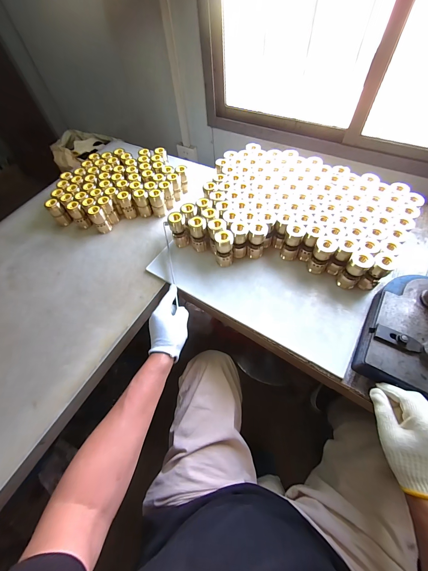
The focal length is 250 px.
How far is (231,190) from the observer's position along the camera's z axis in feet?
2.128

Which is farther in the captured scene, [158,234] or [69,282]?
[158,234]

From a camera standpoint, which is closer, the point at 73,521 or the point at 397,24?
the point at 73,521

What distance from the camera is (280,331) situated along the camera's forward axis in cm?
54.2

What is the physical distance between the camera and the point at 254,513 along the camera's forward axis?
379 millimetres

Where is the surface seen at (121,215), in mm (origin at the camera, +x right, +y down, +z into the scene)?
(-283, -214, 755)

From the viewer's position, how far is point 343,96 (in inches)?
25.94

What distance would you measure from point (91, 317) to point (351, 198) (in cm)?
67.5

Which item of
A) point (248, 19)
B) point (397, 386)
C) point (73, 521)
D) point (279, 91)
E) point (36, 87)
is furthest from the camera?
point (36, 87)

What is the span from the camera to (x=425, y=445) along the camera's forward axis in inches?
14.10

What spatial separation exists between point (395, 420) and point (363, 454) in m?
0.210

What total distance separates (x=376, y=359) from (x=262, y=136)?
0.761m

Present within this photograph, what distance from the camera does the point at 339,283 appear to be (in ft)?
1.942

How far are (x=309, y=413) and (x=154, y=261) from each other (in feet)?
2.956

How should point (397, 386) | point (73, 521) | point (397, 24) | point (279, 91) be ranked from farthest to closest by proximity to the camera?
1. point (279, 91)
2. point (397, 24)
3. point (397, 386)
4. point (73, 521)

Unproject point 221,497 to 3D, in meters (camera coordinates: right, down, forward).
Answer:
(0.013, 0.383, 0.447)

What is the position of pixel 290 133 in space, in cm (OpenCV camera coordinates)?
(24.2, -48.4, 78.7)

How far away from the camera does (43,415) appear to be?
463 millimetres

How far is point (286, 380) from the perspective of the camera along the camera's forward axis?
1120mm

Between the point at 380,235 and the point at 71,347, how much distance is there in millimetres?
709

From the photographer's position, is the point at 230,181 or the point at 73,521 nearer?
the point at 73,521

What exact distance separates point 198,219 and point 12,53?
4.639ft

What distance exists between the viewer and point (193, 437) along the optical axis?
53.0cm
